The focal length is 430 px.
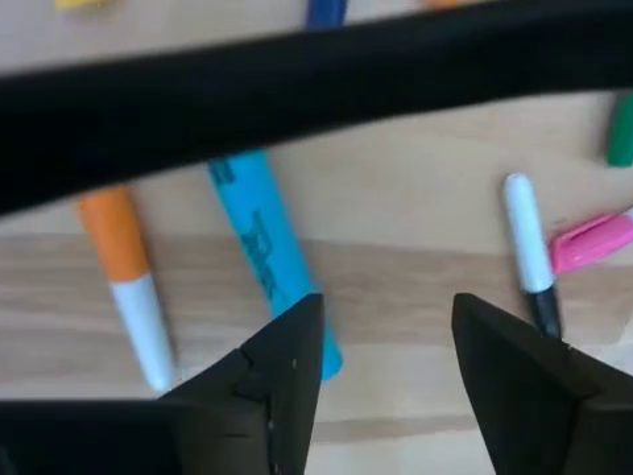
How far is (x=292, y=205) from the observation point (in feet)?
0.48

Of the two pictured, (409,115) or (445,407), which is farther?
(445,407)

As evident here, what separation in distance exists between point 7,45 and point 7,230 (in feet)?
0.17

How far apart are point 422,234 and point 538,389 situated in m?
0.10

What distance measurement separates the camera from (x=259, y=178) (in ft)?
0.42

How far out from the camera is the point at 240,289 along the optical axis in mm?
158

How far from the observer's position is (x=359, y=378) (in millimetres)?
186

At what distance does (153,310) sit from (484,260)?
0.13 m

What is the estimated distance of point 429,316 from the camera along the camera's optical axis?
6.98 inches

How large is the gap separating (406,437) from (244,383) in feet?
0.57

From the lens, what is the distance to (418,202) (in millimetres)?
154

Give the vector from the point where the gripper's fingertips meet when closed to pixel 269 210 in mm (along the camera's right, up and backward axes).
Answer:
(-34, 28, -23)

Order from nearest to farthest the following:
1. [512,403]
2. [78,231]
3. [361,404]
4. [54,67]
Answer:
[512,403], [54,67], [78,231], [361,404]

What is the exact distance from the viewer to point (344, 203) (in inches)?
5.89

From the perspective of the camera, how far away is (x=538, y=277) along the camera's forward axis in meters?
0.17

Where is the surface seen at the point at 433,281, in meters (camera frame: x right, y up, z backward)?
(0.047, -0.018, -0.170)

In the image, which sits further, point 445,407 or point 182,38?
point 445,407

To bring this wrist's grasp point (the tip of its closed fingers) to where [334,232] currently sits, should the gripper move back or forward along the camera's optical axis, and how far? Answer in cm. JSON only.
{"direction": "forward", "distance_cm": 4.6}

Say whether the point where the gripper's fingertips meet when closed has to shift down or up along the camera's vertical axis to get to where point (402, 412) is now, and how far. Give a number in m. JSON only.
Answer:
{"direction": "down", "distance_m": 0.064}

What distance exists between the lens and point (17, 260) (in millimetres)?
142

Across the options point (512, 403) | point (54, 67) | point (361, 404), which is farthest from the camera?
point (361, 404)

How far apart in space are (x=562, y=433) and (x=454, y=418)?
0.17m

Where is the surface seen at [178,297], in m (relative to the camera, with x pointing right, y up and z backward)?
(-0.048, -0.021, -0.155)

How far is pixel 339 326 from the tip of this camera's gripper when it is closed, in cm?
6.7

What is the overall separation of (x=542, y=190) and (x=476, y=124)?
42mm

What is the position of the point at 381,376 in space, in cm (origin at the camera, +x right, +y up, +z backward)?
(2.9, -6.2, -18.8)
